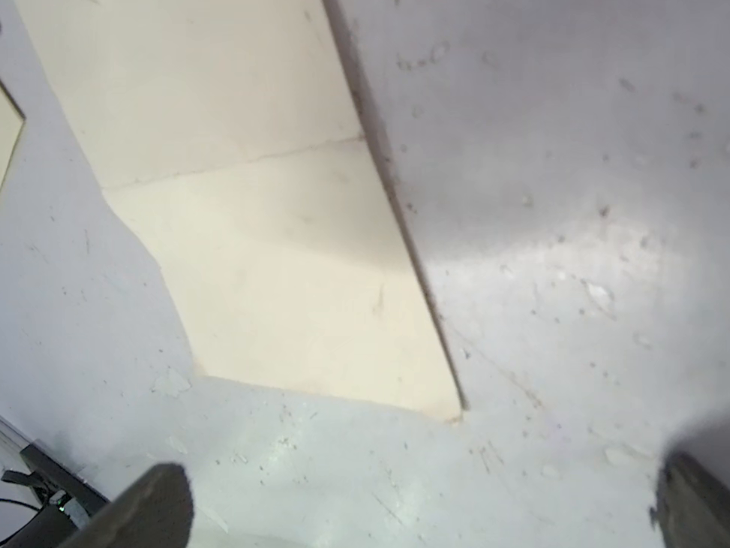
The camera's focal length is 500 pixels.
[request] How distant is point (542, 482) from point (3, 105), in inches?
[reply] 8.2 in
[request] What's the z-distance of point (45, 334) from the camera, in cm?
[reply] 30.7 cm
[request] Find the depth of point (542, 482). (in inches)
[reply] 4.7 in
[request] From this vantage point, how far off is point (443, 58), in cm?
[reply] 8.0 cm
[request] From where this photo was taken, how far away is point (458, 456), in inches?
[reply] 5.3 in
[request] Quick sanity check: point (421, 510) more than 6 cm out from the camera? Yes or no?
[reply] yes
